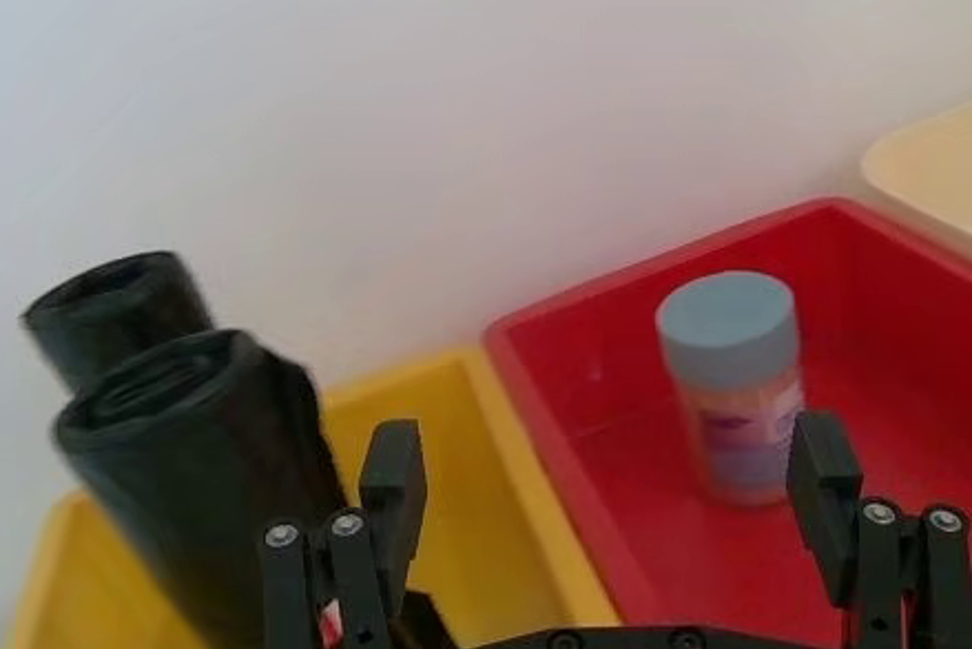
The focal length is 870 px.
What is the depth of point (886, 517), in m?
0.14
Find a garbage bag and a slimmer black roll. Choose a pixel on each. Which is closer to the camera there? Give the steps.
Garbage bag: at (209, 488), depth ~ 19.1 cm
Slimmer black roll: at (114, 304), depth ~ 25.1 cm
Comparison: 19.1 < 25.1
Answer: garbage bag
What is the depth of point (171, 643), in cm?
35.9
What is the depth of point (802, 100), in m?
0.43
